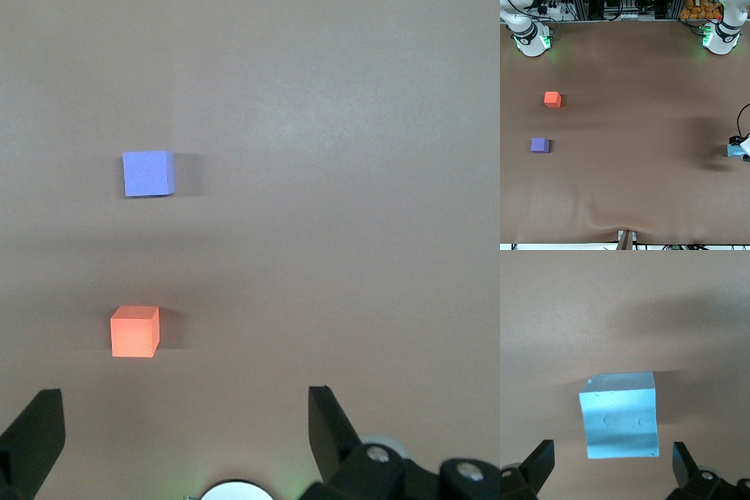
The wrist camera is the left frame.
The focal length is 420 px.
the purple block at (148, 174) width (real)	7 centimetres
